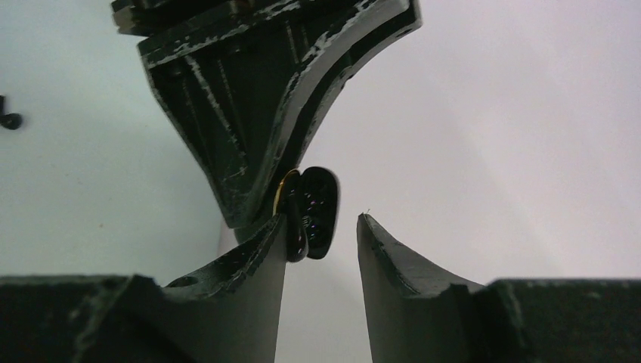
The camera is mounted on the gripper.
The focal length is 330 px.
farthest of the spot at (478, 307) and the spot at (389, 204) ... the spot at (389, 204)
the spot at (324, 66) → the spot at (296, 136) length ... 4.5 cm
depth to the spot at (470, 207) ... 51.4 cm
